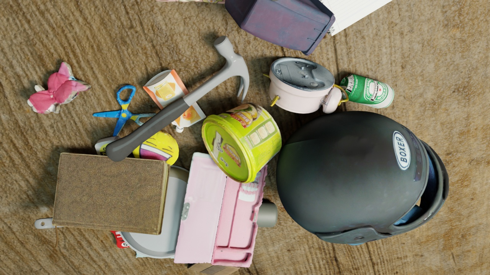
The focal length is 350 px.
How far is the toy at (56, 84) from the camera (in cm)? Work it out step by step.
Opposite edges: (29, 106), (71, 69)
Actual span across the line of sight ≈ 10.1 cm
Apparent span = √((71 − 29)² + (106 − 69)²) = 56 px
Depth = focal length × actual span / apparent span = 350 × 10.1 / 56 = 63.1 cm
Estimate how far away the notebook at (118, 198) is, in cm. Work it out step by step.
Opposite edges: (55, 188), (165, 198)
Actual span across the line of sight ≈ 21.7 cm
Apparent span = √((165 − 55)² + (198 − 188)²) = 110 px
Depth = focal length × actual span / apparent span = 350 × 21.7 / 110 = 69.0 cm
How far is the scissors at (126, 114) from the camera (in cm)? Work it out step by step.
Opposite edges: (93, 116), (133, 85)
Actual span across the line of sight ≈ 9.8 cm
Apparent span = √((133 − 93)² + (116 − 85)²) = 51 px
Depth = focal length × actual span / apparent span = 350 × 9.8 / 51 = 67.3 cm
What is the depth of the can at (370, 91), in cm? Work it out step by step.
Opposite edges: (339, 84), (393, 99)
Actual span across the line of sight ≈ 11.1 cm
Apparent span = √((393 − 339)² + (99 − 84)²) = 56 px
Depth = focal length × actual span / apparent span = 350 × 11.1 / 56 = 69.4 cm
